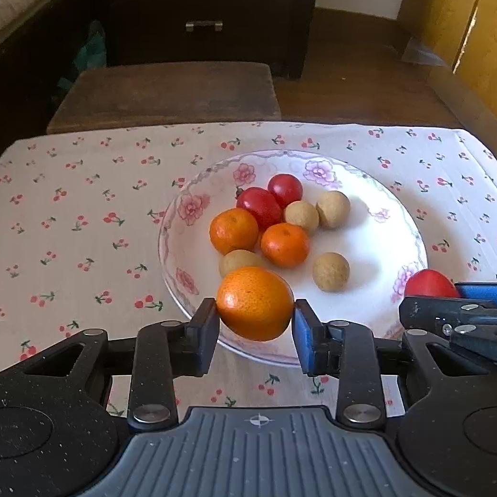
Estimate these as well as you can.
Sliding the red tomato at pixel (284, 188) over to the round tan-brown fruit at pixel (330, 268) would move it in the image in this vertical direction: down.
the depth move for the tangerine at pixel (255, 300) to reach the floral plate at pixel (380, 240), relative to the camera, is farther
camera-frame move from the floral plate at pixel (380, 240) to the red tomato at pixel (284, 188): 7.4 centimeters left, 4.0 centimeters up and 0.7 centimeters forward
